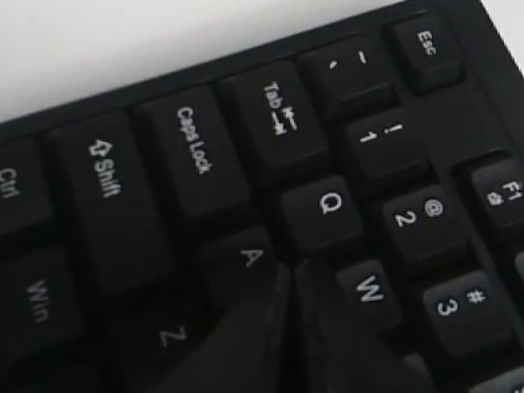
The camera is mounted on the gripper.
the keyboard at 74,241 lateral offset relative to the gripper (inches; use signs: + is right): -1.7
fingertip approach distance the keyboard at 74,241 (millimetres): 16
